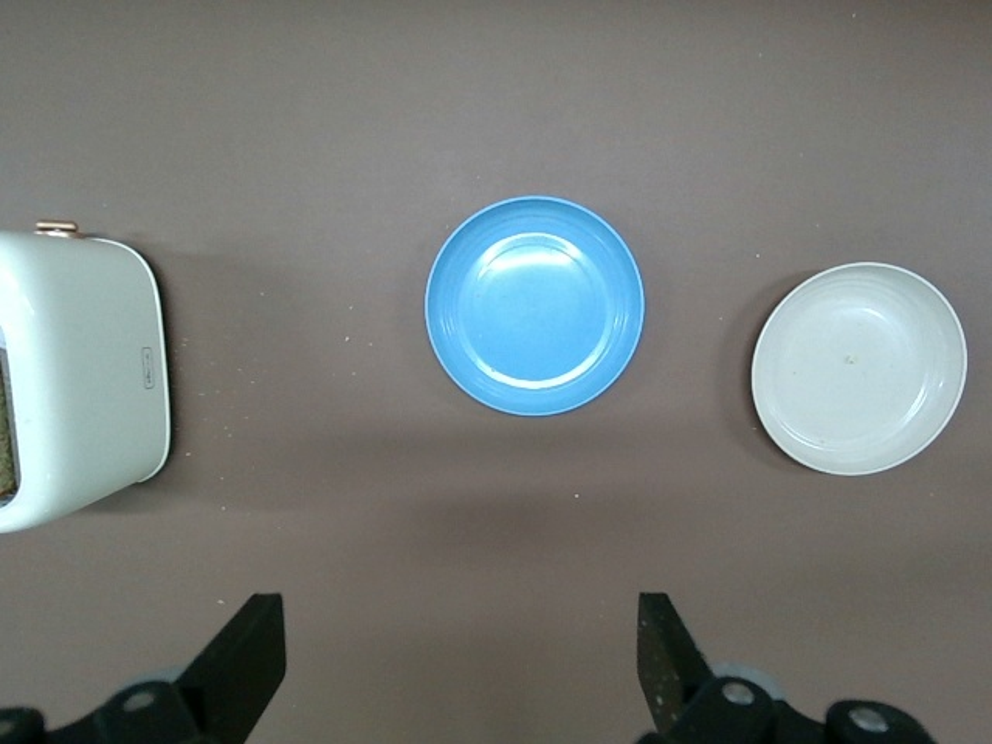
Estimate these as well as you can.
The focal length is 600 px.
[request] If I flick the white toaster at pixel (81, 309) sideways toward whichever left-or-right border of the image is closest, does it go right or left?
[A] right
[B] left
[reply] B
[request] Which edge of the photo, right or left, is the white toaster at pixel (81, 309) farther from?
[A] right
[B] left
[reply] A
